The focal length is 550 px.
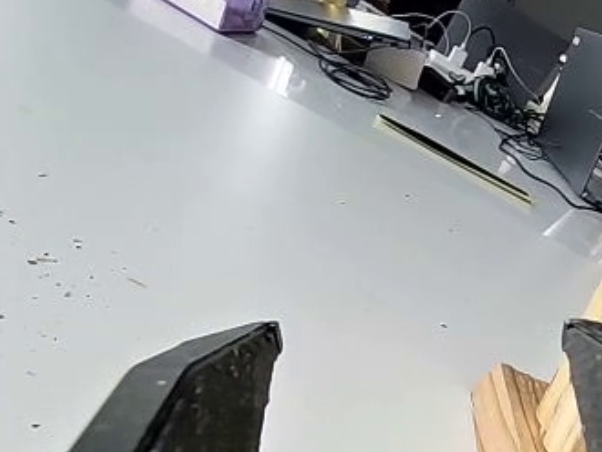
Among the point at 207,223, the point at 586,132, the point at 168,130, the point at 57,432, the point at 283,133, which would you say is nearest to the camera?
the point at 57,432

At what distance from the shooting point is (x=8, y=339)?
18.3 cm

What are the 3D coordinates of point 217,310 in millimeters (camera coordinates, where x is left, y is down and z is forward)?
(33, 35, 234)

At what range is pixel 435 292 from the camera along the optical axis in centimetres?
33.3

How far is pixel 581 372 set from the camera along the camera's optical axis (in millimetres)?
83

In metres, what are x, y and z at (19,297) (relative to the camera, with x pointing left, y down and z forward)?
(0.090, 0.025, 0.200)

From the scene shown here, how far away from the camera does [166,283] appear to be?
0.236 metres

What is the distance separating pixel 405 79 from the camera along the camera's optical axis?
3.055ft

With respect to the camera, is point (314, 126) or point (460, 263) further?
point (314, 126)

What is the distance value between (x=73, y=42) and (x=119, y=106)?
3.23 inches

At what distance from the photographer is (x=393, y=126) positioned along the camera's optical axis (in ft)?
2.154

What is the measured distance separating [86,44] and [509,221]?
39.3 cm

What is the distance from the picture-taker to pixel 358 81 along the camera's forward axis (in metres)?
0.789

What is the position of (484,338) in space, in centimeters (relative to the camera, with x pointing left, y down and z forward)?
(-10.8, 6.6, 31.0)

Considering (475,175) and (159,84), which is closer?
(159,84)

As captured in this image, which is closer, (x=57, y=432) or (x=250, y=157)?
(x=57, y=432)

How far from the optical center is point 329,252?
318mm

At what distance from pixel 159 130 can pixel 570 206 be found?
62.8cm

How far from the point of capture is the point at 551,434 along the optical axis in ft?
0.642

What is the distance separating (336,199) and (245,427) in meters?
0.313

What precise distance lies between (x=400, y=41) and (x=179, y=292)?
68.3cm

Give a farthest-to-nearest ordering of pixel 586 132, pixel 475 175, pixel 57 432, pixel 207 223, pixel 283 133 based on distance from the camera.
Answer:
1. pixel 586 132
2. pixel 475 175
3. pixel 283 133
4. pixel 207 223
5. pixel 57 432

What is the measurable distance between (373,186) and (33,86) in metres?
0.230
